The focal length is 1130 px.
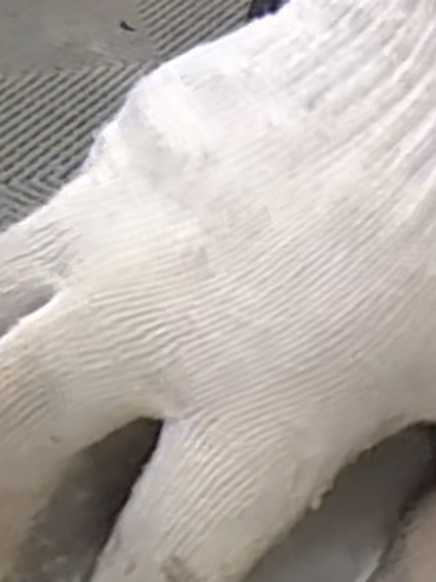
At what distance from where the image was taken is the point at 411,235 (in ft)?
0.670

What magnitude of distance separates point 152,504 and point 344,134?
77 millimetres

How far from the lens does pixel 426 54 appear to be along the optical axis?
21.8 centimetres

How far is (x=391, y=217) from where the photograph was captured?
0.672ft

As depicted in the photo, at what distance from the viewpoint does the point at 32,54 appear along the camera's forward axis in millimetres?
1155

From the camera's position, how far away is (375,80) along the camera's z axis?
218 millimetres

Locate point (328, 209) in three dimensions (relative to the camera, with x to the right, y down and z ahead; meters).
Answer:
(0.020, -0.015, 0.206)

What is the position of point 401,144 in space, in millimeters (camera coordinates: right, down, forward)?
(33, -27, 210)

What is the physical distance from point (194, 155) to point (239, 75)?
0.87 inches

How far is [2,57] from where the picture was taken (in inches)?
45.27

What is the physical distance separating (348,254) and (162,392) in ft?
0.136

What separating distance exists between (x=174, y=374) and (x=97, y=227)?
34 mm

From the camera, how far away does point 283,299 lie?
20.1 centimetres

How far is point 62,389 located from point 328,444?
48 millimetres

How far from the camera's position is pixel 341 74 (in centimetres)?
22.1

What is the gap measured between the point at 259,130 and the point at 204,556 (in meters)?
0.080

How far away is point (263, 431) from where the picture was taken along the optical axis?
0.199m

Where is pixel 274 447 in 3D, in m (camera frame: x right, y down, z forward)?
(0.010, 0.027, 0.199)
